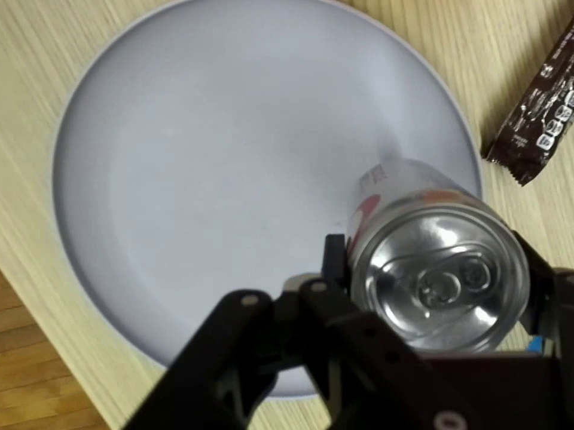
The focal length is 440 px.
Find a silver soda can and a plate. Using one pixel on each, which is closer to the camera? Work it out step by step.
Silver soda can: pixel (436, 258), depth ≈ 14.1 cm
Plate: pixel (248, 97), depth ≈ 25.7 cm
Compare the depths: 14.1 < 25.7
Closer: silver soda can
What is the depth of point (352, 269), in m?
0.14
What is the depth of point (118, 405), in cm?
33.7
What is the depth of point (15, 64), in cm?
25.7
